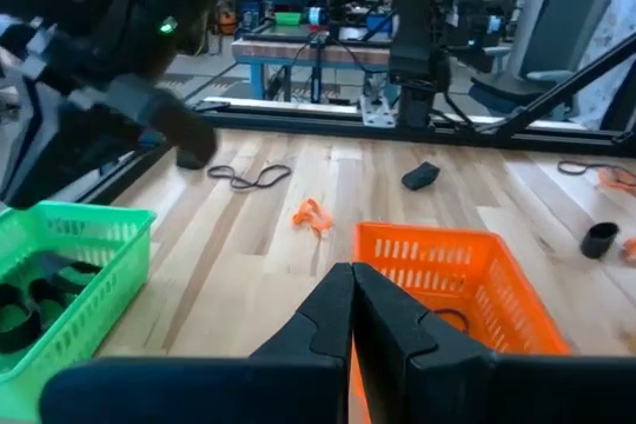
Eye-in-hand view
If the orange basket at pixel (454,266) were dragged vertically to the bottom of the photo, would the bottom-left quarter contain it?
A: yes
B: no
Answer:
B
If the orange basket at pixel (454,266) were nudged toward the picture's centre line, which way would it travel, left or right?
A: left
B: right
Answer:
A
